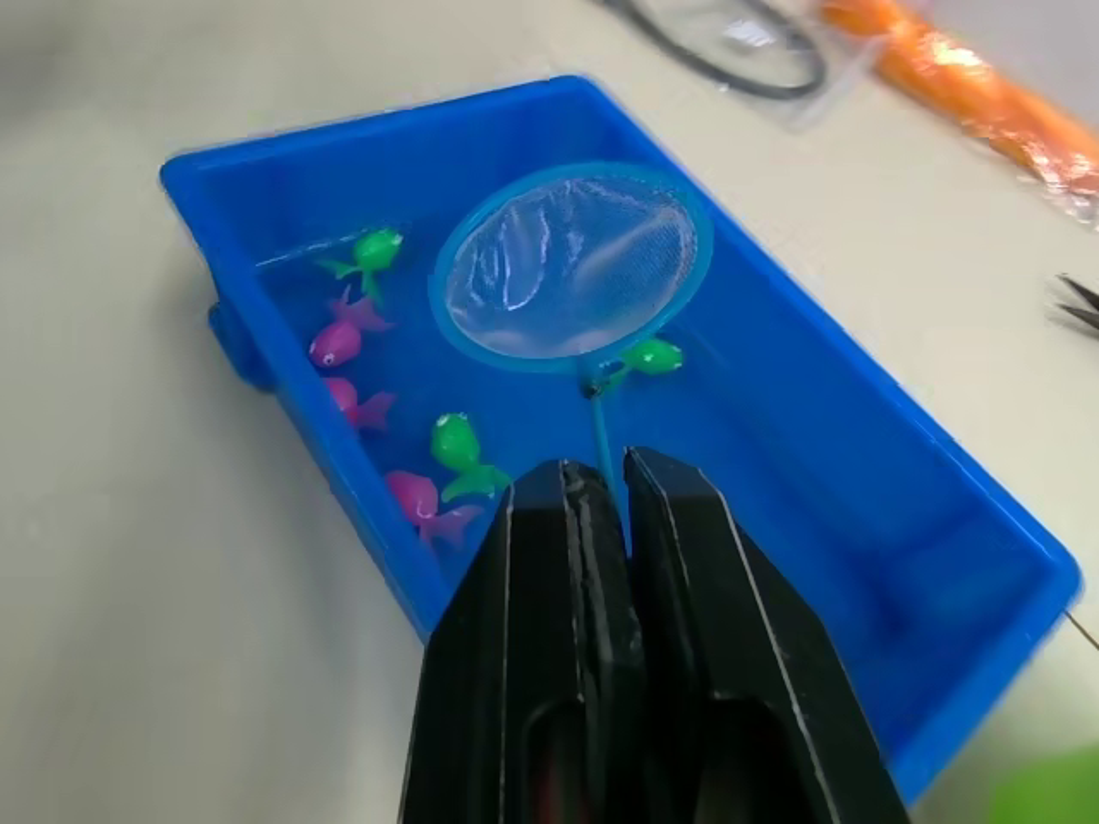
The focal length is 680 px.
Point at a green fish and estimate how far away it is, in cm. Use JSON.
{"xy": [455, 447], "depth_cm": 24.8}
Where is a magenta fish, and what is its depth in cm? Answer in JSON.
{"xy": [371, 419], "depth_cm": 25.8}
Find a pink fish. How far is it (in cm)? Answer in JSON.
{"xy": [418, 496], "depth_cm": 23.9}
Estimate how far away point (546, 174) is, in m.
0.203
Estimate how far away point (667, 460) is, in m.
0.083
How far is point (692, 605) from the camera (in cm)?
6.2
